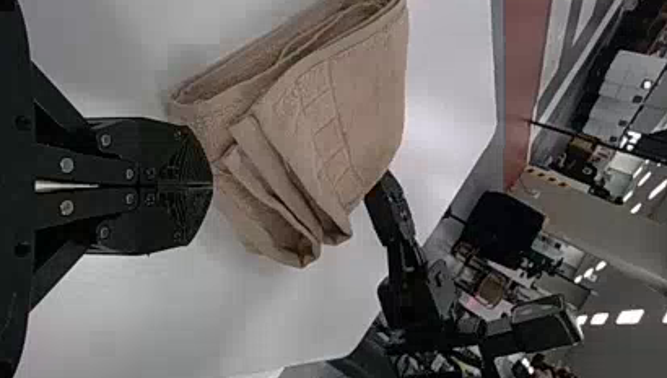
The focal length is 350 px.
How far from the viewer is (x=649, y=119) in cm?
689.9

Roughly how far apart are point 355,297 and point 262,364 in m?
0.205

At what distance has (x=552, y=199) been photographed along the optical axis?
5.592 m

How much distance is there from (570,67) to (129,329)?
647.8cm

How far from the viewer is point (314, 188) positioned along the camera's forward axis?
0.962ft

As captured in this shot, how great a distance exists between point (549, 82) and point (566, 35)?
615 mm

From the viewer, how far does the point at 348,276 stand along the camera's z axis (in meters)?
0.556

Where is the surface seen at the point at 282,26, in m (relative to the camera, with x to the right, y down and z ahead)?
(-0.037, -0.117, 0.253)

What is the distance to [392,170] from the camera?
1.647 ft

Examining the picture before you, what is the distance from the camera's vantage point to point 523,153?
559.4 centimetres

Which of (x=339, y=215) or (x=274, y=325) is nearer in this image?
(x=339, y=215)

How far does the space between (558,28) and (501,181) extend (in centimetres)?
221.3

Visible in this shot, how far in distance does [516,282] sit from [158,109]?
21.246 feet

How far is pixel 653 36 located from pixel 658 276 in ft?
15.622

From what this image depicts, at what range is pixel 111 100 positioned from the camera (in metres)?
0.192

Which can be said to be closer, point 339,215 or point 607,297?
point 339,215

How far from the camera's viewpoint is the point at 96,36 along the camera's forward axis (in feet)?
0.571

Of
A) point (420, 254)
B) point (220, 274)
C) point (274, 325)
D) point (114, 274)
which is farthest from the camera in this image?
point (274, 325)

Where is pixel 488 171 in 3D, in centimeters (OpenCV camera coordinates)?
(198.7, -22.0, 451.0)

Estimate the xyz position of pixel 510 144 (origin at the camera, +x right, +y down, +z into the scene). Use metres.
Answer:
(2.350, -0.598, 4.684)

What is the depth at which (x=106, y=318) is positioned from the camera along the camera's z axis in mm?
255

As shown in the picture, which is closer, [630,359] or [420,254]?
[420,254]

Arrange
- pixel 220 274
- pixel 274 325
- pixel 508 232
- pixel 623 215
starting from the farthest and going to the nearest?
pixel 623 215 > pixel 508 232 > pixel 274 325 > pixel 220 274
